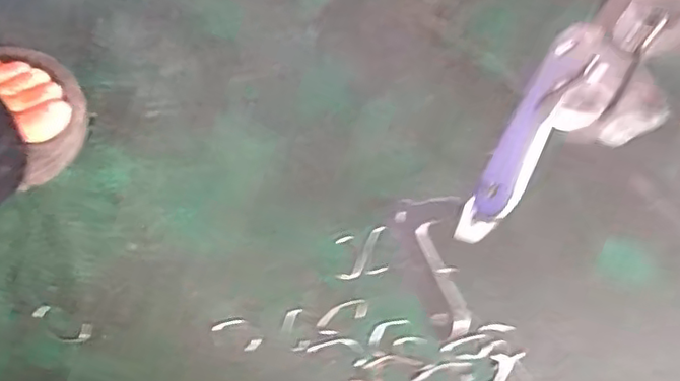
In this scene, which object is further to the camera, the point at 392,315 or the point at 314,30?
the point at 314,30

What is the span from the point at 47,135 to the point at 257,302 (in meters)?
0.191

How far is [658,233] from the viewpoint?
0.471m

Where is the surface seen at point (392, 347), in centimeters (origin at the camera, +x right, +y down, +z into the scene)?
(3.7, 11.0, 44.9)

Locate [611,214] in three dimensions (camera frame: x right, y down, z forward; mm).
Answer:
(200, 18, 471)

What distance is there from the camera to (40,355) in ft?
1.466

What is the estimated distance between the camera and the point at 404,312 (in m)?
0.453

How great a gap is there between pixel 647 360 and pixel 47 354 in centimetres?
42.0

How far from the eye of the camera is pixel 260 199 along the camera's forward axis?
47.6cm

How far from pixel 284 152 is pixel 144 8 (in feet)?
0.534

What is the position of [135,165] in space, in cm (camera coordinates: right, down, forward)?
(-15.3, -1.9, 47.9)

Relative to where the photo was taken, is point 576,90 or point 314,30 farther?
point 314,30

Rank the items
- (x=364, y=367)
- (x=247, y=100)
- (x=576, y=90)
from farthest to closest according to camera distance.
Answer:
1. (x=247, y=100)
2. (x=364, y=367)
3. (x=576, y=90)

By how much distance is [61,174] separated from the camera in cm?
47.3

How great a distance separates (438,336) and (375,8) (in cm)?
26.0

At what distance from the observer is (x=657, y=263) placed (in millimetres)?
466

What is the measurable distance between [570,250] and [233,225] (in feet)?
0.813

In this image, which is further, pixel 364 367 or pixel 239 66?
pixel 239 66

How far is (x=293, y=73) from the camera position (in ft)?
1.627

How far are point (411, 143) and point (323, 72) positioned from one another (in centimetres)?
8.8

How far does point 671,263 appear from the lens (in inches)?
18.33

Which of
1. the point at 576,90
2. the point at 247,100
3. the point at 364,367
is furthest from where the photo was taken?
the point at 247,100

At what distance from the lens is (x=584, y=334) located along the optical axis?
1.483ft
